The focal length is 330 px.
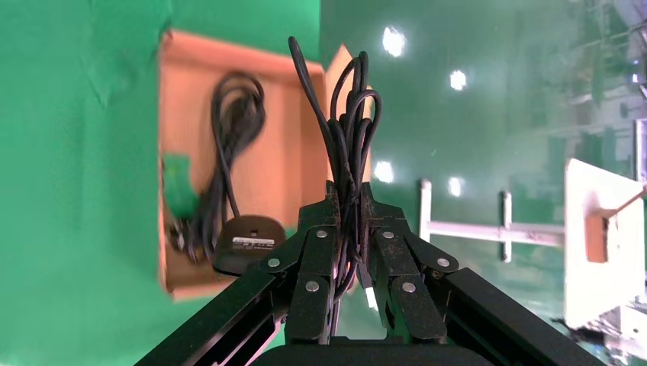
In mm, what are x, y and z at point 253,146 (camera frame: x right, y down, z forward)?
(-84, -48, 389)

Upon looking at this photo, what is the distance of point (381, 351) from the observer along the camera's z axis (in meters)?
0.07

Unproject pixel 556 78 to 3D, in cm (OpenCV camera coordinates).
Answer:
(143.1, -66.9, 204.2)

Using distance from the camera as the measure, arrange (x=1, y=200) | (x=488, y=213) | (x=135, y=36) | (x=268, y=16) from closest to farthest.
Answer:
(x=1, y=200) → (x=135, y=36) → (x=268, y=16) → (x=488, y=213)

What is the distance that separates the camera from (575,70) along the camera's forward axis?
2221mm

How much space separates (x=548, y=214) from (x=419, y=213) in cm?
118.4

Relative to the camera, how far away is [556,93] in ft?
6.70

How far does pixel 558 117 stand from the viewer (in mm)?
2065

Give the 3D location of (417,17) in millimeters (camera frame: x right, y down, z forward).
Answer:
(349, -644, 1254)

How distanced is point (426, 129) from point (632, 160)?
8.743 feet

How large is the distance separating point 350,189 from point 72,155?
0.28m

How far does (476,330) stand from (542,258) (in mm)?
2342

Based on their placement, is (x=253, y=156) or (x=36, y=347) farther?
(x=253, y=156)

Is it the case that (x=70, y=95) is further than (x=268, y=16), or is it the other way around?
(x=268, y=16)

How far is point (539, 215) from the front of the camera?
1931mm

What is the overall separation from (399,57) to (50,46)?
111.7cm

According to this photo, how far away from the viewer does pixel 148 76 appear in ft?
1.07

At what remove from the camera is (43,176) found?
0.28 meters

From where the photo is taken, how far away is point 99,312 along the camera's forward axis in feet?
0.97

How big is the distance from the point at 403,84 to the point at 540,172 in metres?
1.24

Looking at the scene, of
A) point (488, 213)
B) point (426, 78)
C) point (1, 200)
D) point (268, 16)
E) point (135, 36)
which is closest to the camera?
point (1, 200)

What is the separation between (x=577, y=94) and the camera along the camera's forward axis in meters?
2.23

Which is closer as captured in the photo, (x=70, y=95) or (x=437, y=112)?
(x=70, y=95)
